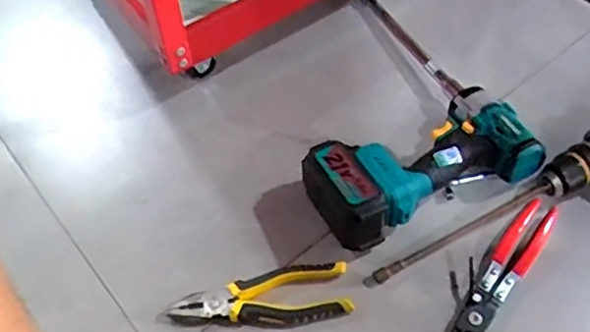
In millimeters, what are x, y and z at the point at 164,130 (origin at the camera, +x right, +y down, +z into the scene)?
(-155, -43, 731)

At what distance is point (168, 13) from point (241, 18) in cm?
11.7

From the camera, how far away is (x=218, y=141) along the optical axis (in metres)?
0.734

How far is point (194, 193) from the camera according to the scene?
2.310 feet

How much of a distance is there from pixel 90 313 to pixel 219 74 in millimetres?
312

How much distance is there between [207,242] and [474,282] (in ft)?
0.925

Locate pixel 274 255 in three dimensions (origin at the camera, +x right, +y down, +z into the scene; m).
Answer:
(-0.022, 0.097, 0.663)

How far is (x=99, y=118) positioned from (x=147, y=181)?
0.108m

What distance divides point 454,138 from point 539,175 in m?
0.090

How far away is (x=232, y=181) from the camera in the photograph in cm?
71.8

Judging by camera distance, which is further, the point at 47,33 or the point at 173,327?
the point at 47,33

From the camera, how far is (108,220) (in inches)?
26.94

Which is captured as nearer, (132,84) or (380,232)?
(380,232)

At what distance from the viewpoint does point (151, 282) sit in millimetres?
658

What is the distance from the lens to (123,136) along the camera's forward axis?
72.7 cm

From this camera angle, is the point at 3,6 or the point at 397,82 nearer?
the point at 397,82

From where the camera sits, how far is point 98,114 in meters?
0.747

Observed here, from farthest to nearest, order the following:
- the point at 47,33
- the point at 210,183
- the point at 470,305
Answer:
the point at 47,33 → the point at 210,183 → the point at 470,305

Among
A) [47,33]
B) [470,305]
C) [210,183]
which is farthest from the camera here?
[47,33]

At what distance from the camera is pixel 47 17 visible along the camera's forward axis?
2.770 ft

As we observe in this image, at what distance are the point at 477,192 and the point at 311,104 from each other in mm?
218

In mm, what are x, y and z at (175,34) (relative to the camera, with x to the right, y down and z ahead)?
(-127, -139, 652)

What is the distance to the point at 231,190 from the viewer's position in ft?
2.334
